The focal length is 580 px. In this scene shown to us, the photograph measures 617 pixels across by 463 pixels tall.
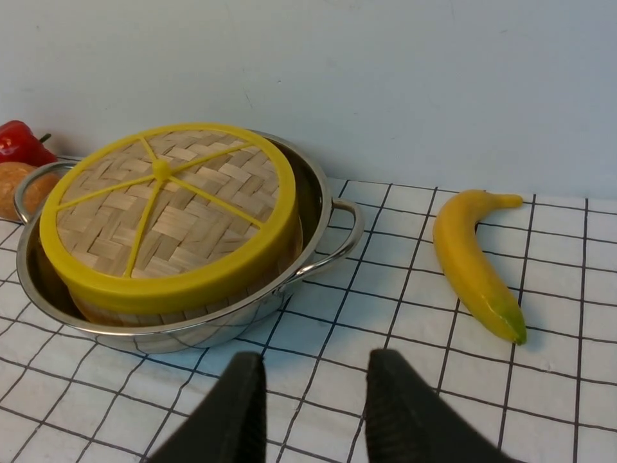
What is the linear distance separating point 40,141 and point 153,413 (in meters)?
0.40

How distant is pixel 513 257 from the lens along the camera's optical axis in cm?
53.4

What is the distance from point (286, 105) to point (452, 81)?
0.17 m

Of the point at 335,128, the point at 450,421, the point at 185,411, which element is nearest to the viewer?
the point at 450,421

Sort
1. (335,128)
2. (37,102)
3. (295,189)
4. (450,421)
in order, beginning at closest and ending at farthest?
(450,421)
(295,189)
(335,128)
(37,102)

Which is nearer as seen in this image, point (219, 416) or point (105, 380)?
point (219, 416)

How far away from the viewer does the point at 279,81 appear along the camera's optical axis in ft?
1.95

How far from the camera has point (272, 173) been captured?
51.5 cm

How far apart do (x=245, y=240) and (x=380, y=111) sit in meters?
0.22

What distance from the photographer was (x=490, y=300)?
1.517 ft

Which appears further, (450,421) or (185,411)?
(185,411)

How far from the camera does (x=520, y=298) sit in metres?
0.50

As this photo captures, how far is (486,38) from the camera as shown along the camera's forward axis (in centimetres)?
51.3

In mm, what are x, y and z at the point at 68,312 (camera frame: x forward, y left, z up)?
(470, 195, -66)

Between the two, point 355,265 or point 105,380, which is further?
point 355,265

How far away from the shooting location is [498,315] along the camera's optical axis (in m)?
0.46

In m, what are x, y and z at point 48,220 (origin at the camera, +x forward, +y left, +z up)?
(0.495, 0.222, 0.009)

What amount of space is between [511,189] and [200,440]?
572 millimetres

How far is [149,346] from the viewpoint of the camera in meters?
0.45

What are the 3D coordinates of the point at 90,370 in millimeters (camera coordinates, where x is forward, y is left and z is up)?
(488, 184, -117)

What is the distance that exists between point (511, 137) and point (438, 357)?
23.5 centimetres

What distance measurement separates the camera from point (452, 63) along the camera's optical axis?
53.5 centimetres

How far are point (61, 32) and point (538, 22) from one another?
0.47m
